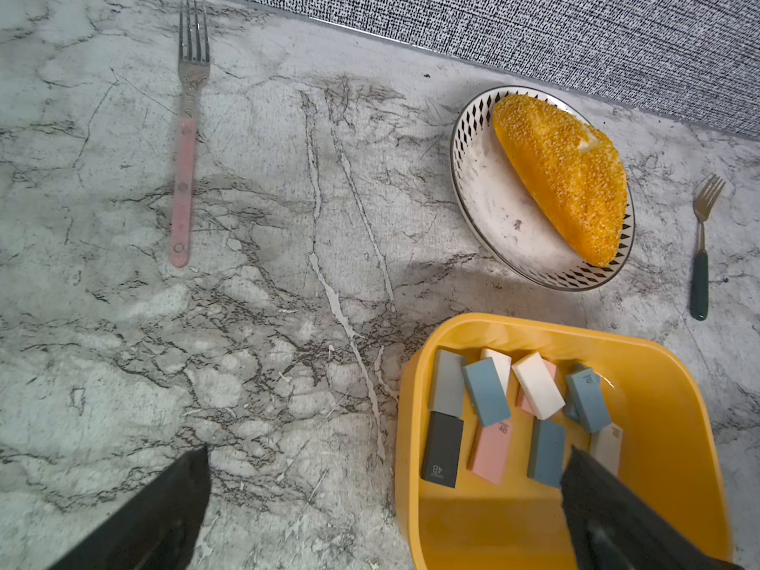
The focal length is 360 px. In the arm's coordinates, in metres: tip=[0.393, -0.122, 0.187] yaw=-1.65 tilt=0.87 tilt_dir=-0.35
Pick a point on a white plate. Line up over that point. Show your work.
White plate: at (484, 201)
Spot straight below the gripper: (301, 431)
Offset right in the picture ~ 0.157 m
Offset up in the picture ~ 0.184 m
Picture right, in the arm's axes = (cos(yaw), sin(yaw)) = (cos(-1.65), sin(-1.65)) = (-0.079, -0.997)
Picture up, in the arm's axes = (-sin(yaw), cos(yaw)) = (0.997, -0.079)
Move = offset right * picture right + offset up * picture up = 0.157 * (-0.079, -0.997) + 0.184 * (0.997, -0.079) = (0.171, -0.171) m
Goal = tip + move = (0.393, -0.122) + (0.171, -0.171) = (0.564, -0.293) m
Length of the move = sqrt(0.171**2 + (-0.171)**2) = 0.242 m
Lined up already (within 0.02 m)? 0.242 >= 0.02, so no
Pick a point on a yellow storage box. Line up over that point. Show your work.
Yellow storage box: at (542, 330)
Spot straight below the gripper: (301, 431)
Offset right in the picture ~ 0.158 m
Offset up in the picture ~ 0.062 m
Picture right, in the arm's axes = (cos(yaw), sin(yaw)) = (cos(-1.65), sin(-1.65)) = (-0.079, -0.997)
Picture up, in the arm's axes = (-sin(yaw), cos(yaw)) = (0.997, -0.079)
Move = offset right * picture right + offset up * picture up = 0.158 * (-0.079, -0.997) + 0.062 * (0.997, -0.079) = (0.049, -0.162) m
Goal = tip + move = (0.393, -0.122) + (0.049, -0.162) = (0.442, -0.284) m
Length of the move = sqrt(0.049**2 + (-0.162)**2) = 0.169 m
Lined up already (within 0.02 m)? 0.169 >= 0.02, so no
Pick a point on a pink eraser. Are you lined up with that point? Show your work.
Pink eraser: at (490, 450)
Spot straight below the gripper: (301, 431)
Offset right in the picture ~ 0.138 m
Offset up in the picture ~ -0.015 m
Picture right, in the arm's axes = (cos(yaw), sin(yaw)) = (cos(-1.65), sin(-1.65)) = (-0.079, -0.997)
Picture up, in the arm's axes = (-sin(yaw), cos(yaw)) = (0.997, -0.079)
Move = offset right * picture right + offset up * picture up = 0.138 * (-0.079, -0.997) + (-0.015) * (0.997, -0.079) = (-0.026, -0.136) m
Goal = tip + move = (0.393, -0.122) + (-0.026, -0.136) = (0.367, -0.258) m
Length of the move = sqrt((-0.026)**2 + (-0.136)**2) = 0.138 m
Lined up (within 0.02 m)? 0.138 >= 0.02, so no
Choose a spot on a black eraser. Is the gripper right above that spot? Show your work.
Black eraser: at (442, 450)
Spot straight below the gripper: (301, 431)
Offset right in the picture ~ 0.097 m
Offset up in the picture ~ -0.013 m
Picture right, in the arm's axes = (cos(yaw), sin(yaw)) = (cos(-1.65), sin(-1.65)) = (-0.079, -0.997)
Picture up, in the arm's axes = (-sin(yaw), cos(yaw)) = (0.997, -0.079)
Move = offset right * picture right + offset up * picture up = 0.097 * (-0.079, -0.997) + (-0.013) * (0.997, -0.079) = (-0.021, -0.096) m
Goal = tip + move = (0.393, -0.122) + (-0.021, -0.096) = (0.372, -0.218) m
Length of the move = sqrt((-0.021)**2 + (-0.096)**2) = 0.098 m
Lined up (within 0.02 m)? 0.098 >= 0.02, so no
